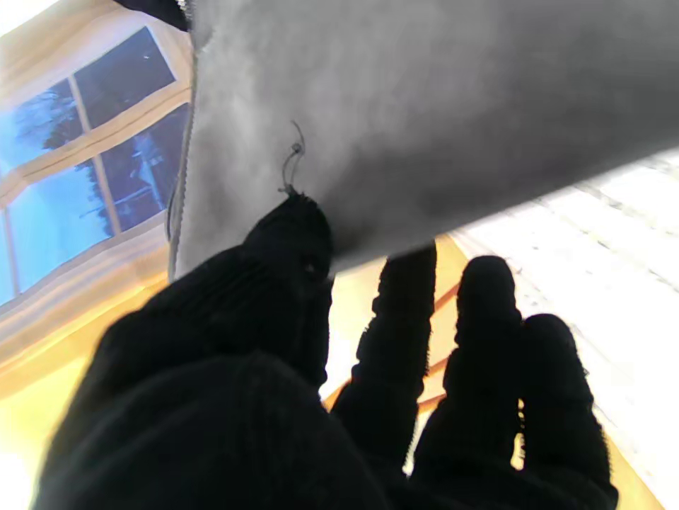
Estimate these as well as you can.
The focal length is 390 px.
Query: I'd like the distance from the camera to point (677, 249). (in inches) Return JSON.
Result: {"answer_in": 9.3}
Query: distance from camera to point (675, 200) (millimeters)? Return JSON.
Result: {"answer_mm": 217}
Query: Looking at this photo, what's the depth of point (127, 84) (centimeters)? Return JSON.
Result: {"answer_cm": 85.5}
